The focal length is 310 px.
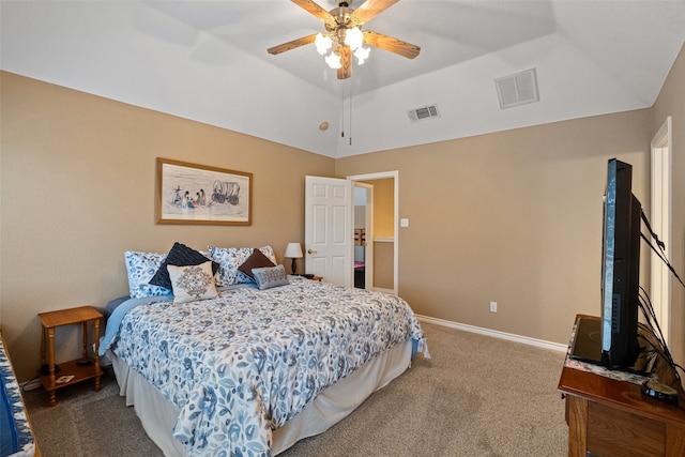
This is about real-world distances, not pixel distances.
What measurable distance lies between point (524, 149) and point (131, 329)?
4205 millimetres

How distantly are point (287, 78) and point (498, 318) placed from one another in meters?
3.80

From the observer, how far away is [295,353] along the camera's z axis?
1.81 metres

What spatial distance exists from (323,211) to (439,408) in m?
3.06

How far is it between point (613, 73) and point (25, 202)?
497 cm

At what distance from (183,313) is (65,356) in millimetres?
1299

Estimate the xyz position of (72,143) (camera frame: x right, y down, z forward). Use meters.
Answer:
(-2.31, -0.72, 2.63)

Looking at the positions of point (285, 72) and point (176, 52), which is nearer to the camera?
point (176, 52)

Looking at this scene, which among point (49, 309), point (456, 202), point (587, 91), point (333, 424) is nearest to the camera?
point (333, 424)

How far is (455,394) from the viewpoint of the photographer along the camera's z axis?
2447mm

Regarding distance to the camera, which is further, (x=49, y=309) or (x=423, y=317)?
(x=423, y=317)

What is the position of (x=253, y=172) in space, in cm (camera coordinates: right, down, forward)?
(-117, -73, 404)

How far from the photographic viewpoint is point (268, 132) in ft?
13.5

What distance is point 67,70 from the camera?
8.29 ft

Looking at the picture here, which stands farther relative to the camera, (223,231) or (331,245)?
(331,245)

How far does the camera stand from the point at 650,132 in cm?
288

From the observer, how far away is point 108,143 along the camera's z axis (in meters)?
2.83

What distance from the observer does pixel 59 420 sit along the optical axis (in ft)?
6.81

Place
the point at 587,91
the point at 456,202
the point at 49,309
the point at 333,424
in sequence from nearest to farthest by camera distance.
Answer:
the point at 333,424, the point at 49,309, the point at 587,91, the point at 456,202

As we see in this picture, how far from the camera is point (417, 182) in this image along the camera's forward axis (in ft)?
14.3

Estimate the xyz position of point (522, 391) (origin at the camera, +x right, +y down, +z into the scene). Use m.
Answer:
(1.47, 1.33, 2.51)

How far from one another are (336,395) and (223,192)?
2628 millimetres

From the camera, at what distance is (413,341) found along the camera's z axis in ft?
9.46
